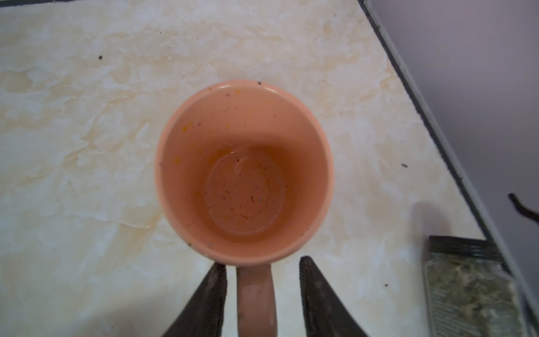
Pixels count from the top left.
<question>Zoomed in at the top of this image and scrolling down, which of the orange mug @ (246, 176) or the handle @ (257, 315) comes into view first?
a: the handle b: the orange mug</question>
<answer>b</answer>
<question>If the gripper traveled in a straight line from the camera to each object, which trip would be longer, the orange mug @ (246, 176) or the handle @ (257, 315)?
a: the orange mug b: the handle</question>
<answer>a</answer>
